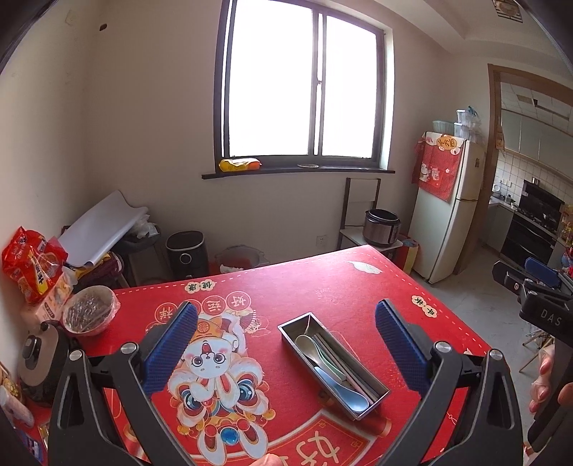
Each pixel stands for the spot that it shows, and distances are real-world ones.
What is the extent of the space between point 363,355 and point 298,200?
1203 millimetres

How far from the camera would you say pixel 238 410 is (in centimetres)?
32.5

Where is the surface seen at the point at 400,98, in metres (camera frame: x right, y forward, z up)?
(0.998, 1.431, 1.214)

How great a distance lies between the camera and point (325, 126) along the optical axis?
4.911ft

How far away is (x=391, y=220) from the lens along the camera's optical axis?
142.9 centimetres

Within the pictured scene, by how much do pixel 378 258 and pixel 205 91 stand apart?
4.100ft

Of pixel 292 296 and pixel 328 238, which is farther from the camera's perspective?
pixel 328 238

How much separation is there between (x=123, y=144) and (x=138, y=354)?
1.355 metres

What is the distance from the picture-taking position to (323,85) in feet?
4.267

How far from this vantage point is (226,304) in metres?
0.594

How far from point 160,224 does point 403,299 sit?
1.325 meters

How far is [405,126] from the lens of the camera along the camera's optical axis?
1.574m

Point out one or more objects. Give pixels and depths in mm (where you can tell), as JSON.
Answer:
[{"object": "blue spoon", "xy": [343, 390], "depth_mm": 352}, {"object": "covered bowl", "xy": [89, 310]}, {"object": "rice cooker", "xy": [381, 222], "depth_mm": 1418}, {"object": "dark kettle", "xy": [39, 362]}, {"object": "long steel tray", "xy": [372, 404], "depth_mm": 320}, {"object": "bin", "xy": [188, 252], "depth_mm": 1116}]

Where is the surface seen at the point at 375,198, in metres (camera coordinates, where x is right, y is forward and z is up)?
(0.787, 1.783, 0.348)

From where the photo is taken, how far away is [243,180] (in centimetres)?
130.9

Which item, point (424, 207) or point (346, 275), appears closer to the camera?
point (346, 275)

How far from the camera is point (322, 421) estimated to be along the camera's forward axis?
1.015 feet
